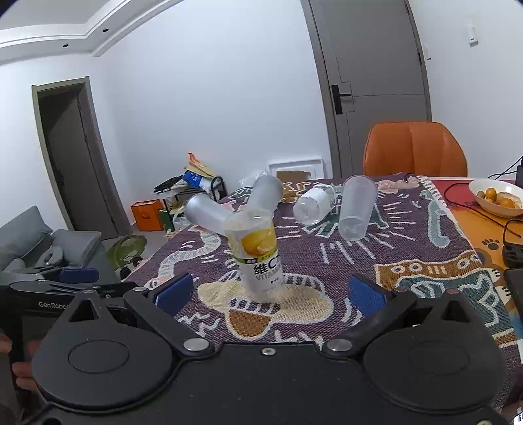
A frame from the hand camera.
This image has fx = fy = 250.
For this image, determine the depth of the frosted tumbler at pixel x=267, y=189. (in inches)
About 23.4 inches.
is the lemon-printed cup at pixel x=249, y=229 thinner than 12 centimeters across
Yes.
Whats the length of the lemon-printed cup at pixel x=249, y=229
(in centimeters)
About 13.4 centimeters.
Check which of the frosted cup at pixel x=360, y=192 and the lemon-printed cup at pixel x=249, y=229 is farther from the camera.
The frosted cup.
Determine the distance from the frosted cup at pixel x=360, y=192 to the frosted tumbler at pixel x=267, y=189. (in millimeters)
About 225 millimeters.
